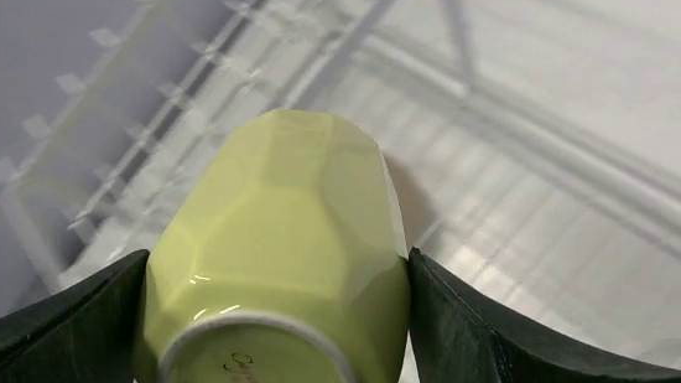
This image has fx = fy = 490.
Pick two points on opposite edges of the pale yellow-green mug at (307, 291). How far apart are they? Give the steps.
Actual size ≈ 6.9 cm
Opposite edges: (148, 270), (408, 305)
Size in the image = √((408 − 148)² + (305 − 270)²) = 262 px
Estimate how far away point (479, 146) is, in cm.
45.7
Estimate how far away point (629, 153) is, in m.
0.400
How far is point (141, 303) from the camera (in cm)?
12.3
